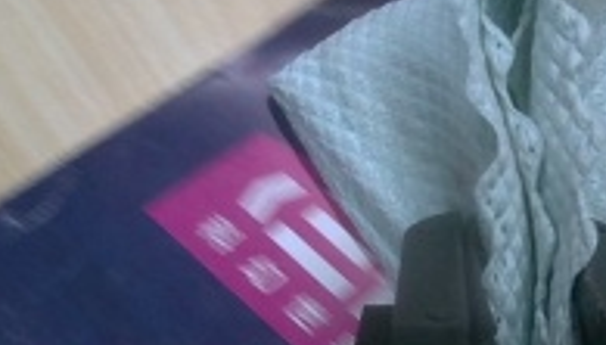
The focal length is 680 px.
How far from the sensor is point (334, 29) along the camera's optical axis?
0.142 meters

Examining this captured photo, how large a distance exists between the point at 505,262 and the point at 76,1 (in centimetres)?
11.2

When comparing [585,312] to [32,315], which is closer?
[585,312]

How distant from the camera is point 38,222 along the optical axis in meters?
0.122

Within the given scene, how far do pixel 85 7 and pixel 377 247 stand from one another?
9.0cm

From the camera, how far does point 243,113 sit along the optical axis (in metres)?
0.129

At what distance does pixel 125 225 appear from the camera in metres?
0.121

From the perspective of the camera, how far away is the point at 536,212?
0.284 feet

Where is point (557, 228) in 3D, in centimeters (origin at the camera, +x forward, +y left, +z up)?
(8.5, -3.4, -0.7)

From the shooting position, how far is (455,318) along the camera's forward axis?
71 millimetres

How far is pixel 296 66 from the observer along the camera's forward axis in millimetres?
114

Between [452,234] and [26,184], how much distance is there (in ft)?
0.247

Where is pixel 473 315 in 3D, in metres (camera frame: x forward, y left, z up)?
(0.078, -0.020, -0.017)

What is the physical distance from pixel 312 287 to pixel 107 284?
0.108 ft

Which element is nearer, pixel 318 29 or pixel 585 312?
pixel 585 312

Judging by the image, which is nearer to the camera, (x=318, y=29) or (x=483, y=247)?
(x=483, y=247)

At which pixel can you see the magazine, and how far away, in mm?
[94,318], 115 mm

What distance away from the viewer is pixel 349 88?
10.9 cm
